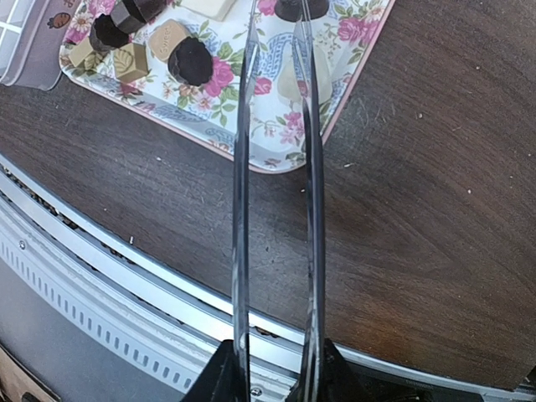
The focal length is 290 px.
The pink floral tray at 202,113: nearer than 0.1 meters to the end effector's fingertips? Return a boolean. false
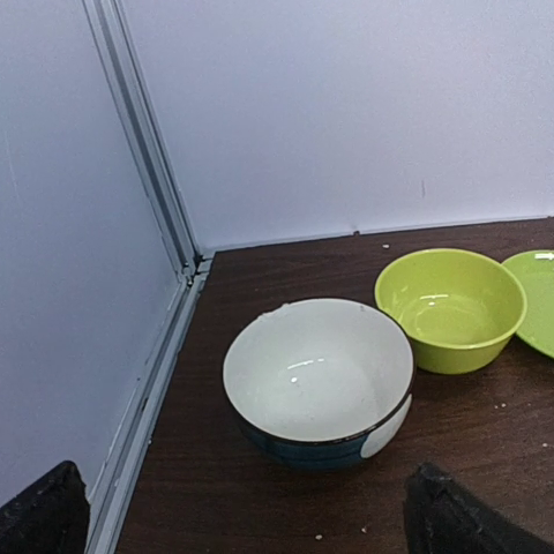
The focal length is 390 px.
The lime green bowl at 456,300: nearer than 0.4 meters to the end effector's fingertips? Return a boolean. true
